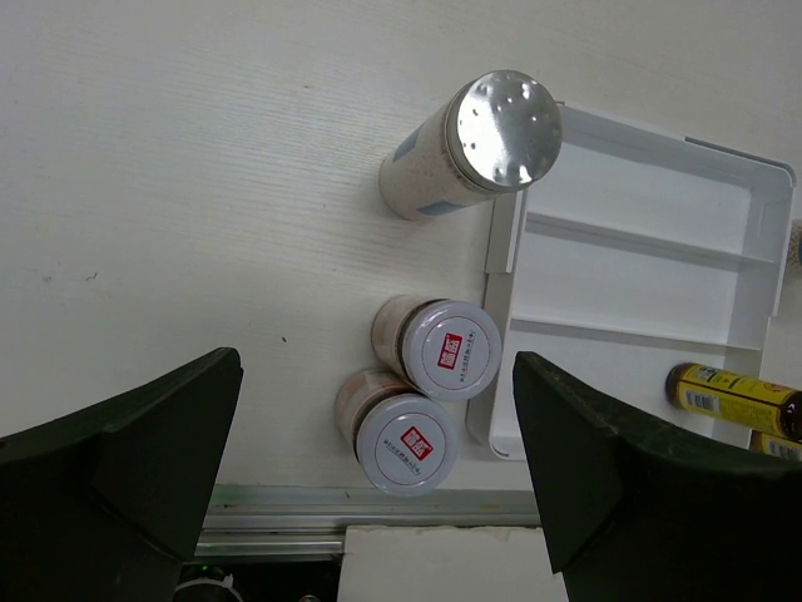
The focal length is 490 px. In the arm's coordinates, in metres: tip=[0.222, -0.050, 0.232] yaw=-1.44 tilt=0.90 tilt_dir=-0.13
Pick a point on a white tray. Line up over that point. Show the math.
White tray: pixel (639, 260)
Where the gripper would land: (294, 320)
Error right in the image ≈ 0.300 m
Error up in the image ≈ 0.048 m
Image right, in the arm's axes = (cos(yaw), sin(yaw)) = (cos(-1.44), sin(-1.44)) = (0.130, -0.991)
Image up, in the arm's axes = (-sin(yaw), cos(yaw)) = (0.991, 0.130)
Move = error right × image right + error up × image up = 0.300 × (0.130, -0.991) + 0.048 × (0.991, 0.130) = (0.087, -0.291) m
Goal = tip + move = (0.222, -0.050) + (0.087, -0.291) = (0.309, -0.341) m
Distance to move = √(0.087² + (-0.291)²) = 0.304 m
Lined up to begin with (within 0.02 m)? 0.304 ≥ 0.02, so no
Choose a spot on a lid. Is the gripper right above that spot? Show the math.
Lid: pixel (407, 444)
Where the gripper would land: (294, 320)
Error right in the image ≈ 0.055 m
Error up in the image ≈ -0.069 m
Image right, in the arm's axes = (cos(yaw), sin(yaw)) = (cos(-1.44), sin(-1.44)) = (0.130, -0.991)
Image up, in the arm's axes = (-sin(yaw), cos(yaw)) = (0.991, 0.130)
Move = error right × image right + error up × image up = 0.055 × (0.130, -0.991) + (-0.069) × (0.991, 0.130) = (-0.061, -0.063) m
Goal = tip + move = (0.222, -0.050) + (-0.061, -0.063) = (0.161, -0.113) m
Distance to move = √((-0.061)² + (-0.063)²) = 0.088 m
Lined up (within 0.02 m)? 0.088 ≥ 0.02, so no
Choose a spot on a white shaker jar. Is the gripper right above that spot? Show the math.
White shaker jar: pixel (491, 141)
Where the gripper would land: (294, 320)
Error right in the image ≈ 0.077 m
Error up in the image ≈ 0.093 m
Image right, in the arm's axes = (cos(yaw), sin(yaw)) = (cos(-1.44), sin(-1.44)) = (0.130, -0.991)
Image up, in the arm's axes = (-sin(yaw), cos(yaw)) = (0.991, 0.130)
Move = error right × image right + error up × image up = 0.077 × (0.130, -0.991) + 0.093 × (0.991, 0.130) = (0.102, -0.064) m
Goal = tip + move = (0.222, -0.050) + (0.102, -0.064) = (0.324, -0.114) m
Distance to move = √(0.102² + (-0.064)²) = 0.120 m
Lined up (within 0.02 m)? 0.120 ≥ 0.02, so no
